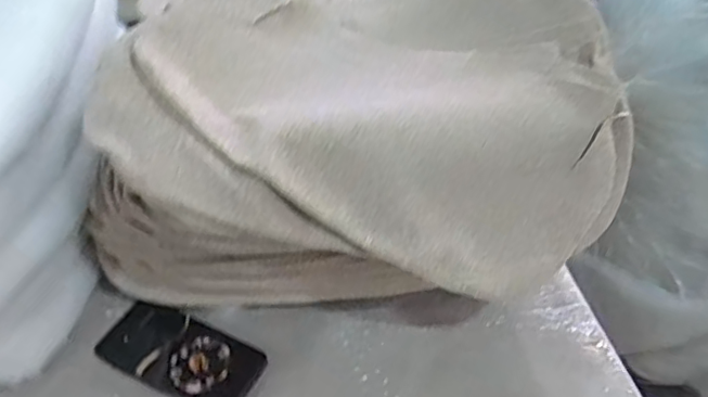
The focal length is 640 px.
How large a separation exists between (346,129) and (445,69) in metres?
0.150

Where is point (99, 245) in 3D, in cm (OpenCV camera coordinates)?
(-26.4, 5.0, 68.7)

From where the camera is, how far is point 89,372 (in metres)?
0.654

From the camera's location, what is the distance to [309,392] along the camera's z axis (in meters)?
0.630

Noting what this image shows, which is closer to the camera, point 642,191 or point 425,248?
point 425,248

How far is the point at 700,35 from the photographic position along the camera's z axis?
112.4cm

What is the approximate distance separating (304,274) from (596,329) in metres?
0.325

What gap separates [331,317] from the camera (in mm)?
682

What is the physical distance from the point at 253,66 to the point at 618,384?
0.484m

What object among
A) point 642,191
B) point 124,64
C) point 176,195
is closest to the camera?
point 176,195

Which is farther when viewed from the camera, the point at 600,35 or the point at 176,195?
the point at 600,35

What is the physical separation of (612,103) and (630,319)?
0.757 metres

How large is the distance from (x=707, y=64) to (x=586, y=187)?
2.325 ft

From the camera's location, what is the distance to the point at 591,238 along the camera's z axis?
0.600m

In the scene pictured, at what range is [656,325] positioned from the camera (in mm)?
1201

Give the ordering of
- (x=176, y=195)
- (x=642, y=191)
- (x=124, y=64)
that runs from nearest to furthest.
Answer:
(x=176, y=195)
(x=124, y=64)
(x=642, y=191)

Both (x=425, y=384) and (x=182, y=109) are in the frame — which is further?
(x=425, y=384)

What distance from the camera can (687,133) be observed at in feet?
3.826

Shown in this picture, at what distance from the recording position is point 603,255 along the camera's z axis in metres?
1.234

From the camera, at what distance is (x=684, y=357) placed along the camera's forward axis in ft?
4.040

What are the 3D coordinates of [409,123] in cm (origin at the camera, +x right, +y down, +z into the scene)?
(5.1, -6.9, 58.2)

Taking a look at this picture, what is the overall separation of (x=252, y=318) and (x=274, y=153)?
0.224 m

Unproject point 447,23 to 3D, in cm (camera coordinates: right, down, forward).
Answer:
(10.5, -19.6, 71.5)
